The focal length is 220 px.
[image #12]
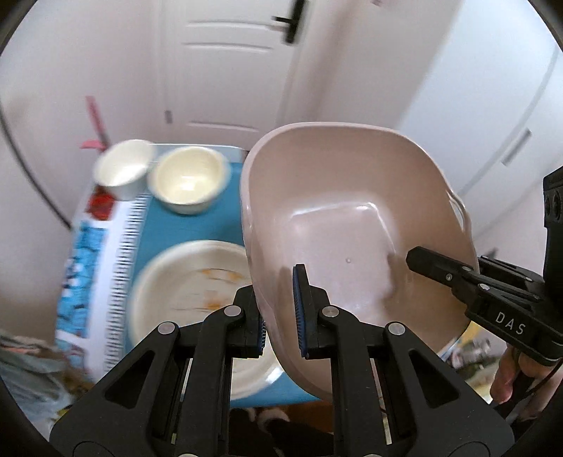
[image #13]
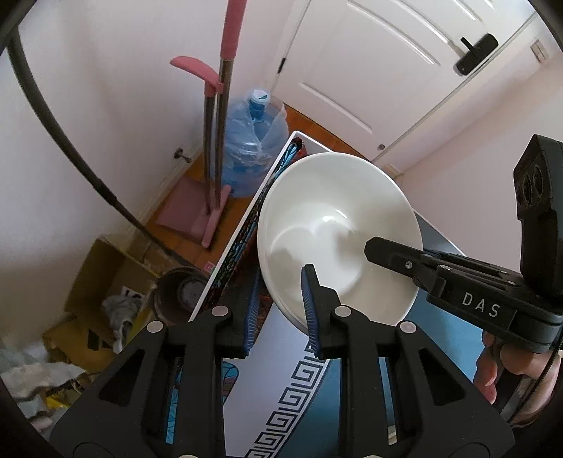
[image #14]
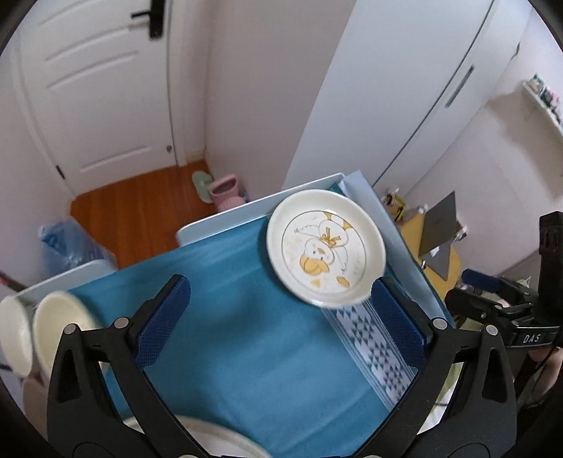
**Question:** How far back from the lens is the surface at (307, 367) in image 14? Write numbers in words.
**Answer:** Twenty-three centimetres

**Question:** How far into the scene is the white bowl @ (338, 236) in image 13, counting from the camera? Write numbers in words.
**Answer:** Fifteen centimetres

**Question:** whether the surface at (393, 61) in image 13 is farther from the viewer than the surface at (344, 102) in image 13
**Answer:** No

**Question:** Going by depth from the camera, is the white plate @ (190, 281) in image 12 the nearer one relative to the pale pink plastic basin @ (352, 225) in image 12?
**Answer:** No

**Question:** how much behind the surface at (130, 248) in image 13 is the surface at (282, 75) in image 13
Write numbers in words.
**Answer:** Twenty-nine centimetres

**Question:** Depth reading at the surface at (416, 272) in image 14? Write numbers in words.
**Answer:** Twenty-eight centimetres

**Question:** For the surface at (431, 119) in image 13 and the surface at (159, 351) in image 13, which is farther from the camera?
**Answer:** The surface at (431, 119) in image 13

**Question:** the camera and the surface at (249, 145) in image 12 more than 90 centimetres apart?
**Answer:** Yes

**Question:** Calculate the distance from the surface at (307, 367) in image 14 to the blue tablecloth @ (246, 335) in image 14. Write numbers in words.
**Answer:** Nine centimetres

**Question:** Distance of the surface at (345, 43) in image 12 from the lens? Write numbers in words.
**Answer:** Seventy-eight centimetres

